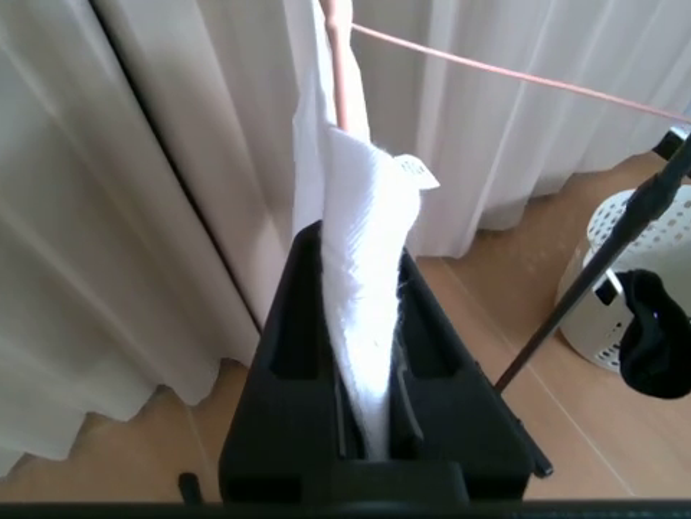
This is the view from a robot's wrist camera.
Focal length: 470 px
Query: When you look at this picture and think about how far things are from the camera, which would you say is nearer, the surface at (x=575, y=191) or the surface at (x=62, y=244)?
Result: surface at (x=62, y=244)
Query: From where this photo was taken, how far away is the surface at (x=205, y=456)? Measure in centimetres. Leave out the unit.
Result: 113.8
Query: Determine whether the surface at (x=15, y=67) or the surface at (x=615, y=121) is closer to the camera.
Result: surface at (x=15, y=67)
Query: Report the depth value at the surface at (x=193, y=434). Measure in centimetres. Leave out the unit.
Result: 116.6
